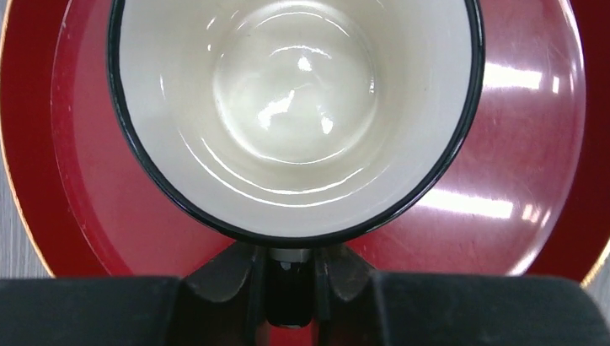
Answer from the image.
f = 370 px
depth of point column 222, row 107 (centimetres):
11.1
deeper object, point column 346, row 105 vs point column 536, row 129:
point column 536, row 129
range to point column 147, row 125 (centimetres):
8.8
range to point column 332, row 31 (centimetres):
11.0
